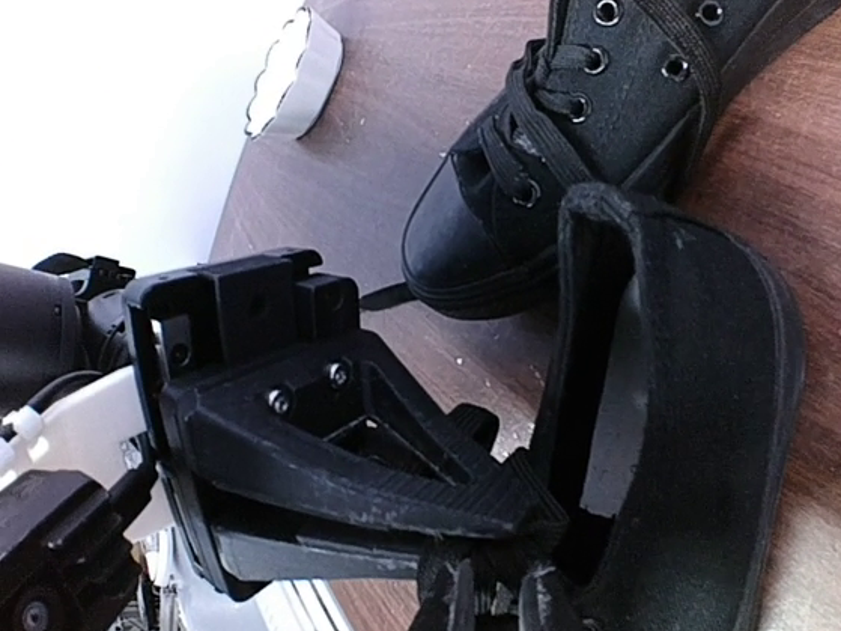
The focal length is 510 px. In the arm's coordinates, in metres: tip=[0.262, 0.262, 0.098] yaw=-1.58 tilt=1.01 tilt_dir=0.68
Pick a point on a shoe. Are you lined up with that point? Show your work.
Shoe: pixel (658, 35)
Spot straight below the gripper: (508, 577)
Error right in the picture ~ 0.038 m
Error up in the picture ~ 0.138 m
Picture right, in the arm's axes = (cos(yaw), sin(yaw)) = (cos(-1.58), sin(-1.58)) = (-0.009, -1.000)
Picture up, in the arm's axes = (-sin(yaw), cos(yaw)) = (1.000, -0.009)
Move = error right * picture right + error up * picture up = 0.038 * (-0.009, -1.000) + 0.138 * (1.000, -0.009) = (0.138, -0.039) m
Goal = tip + move = (0.262, 0.262) + (0.138, -0.039) = (0.400, 0.223) m
Distance to move = sqrt(0.138**2 + (-0.039)**2) = 0.143 m
Lined up (within 0.02 m)? 0.143 >= 0.02, so no
